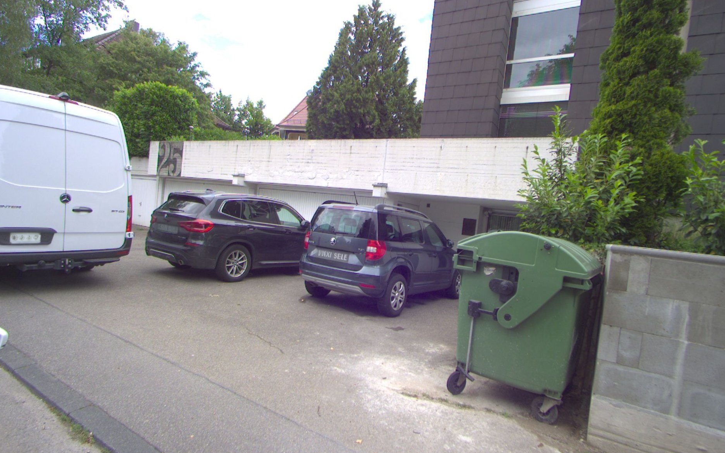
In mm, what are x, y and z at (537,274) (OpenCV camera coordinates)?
(1338, 354, 2897)

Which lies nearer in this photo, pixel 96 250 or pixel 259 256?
pixel 96 250

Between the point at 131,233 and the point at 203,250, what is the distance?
1.10m

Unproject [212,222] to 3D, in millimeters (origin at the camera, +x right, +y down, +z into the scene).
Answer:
(-2677, -58, 6889)

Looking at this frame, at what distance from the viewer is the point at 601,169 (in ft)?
14.8

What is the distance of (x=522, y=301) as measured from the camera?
2.94 m

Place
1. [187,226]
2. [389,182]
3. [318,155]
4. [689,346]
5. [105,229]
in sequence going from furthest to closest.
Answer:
[318,155] > [389,182] > [187,226] > [105,229] > [689,346]

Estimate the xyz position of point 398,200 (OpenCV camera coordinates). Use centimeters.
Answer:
(98, -68, 1053)

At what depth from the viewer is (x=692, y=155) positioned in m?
3.80

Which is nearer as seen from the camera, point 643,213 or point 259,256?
point 643,213

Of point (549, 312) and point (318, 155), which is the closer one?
point (549, 312)

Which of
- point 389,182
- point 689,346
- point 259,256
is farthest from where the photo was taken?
point 389,182

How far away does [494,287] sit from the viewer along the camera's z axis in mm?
3104

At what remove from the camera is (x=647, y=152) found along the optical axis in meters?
4.23

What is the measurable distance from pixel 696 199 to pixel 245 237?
21.7 feet

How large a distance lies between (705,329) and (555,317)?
2.90 feet

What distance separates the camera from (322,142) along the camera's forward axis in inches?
437

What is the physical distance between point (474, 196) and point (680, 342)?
637 cm

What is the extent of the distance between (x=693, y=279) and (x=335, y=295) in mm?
5493

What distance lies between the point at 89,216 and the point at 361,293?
408cm

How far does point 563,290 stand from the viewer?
9.19ft

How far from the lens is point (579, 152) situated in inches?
177

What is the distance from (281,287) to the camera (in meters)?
7.30
